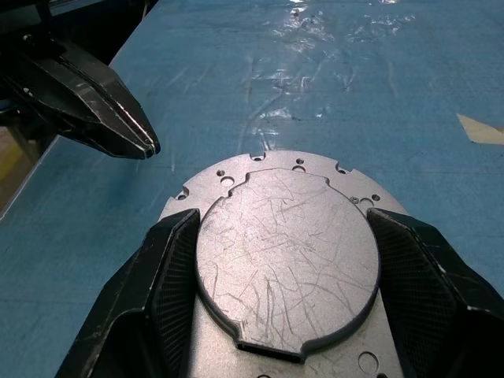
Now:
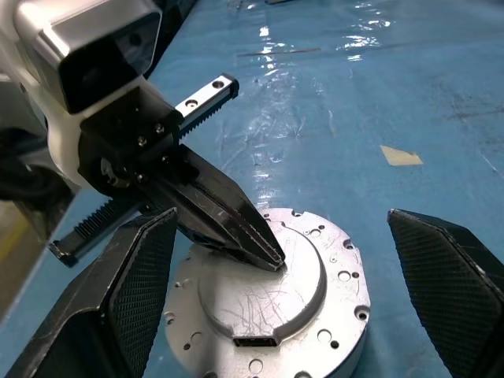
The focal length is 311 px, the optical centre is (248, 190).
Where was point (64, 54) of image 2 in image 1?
out of view
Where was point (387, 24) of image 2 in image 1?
out of view
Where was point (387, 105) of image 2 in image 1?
[464, 64]
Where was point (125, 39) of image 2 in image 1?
out of view
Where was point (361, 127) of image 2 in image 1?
[430, 88]
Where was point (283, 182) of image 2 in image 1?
[327, 145]
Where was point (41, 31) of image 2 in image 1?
out of view
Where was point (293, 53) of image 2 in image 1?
out of view
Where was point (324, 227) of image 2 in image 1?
moved
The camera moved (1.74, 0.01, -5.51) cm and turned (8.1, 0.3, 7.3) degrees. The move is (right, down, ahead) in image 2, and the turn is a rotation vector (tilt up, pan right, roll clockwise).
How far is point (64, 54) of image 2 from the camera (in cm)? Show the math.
In image 1: out of view, so can't triangulate
Estimated depth ~ 8.9 cm
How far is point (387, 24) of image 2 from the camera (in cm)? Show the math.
In image 1: out of view, so can't triangulate
Estimated depth ~ 48.6 cm
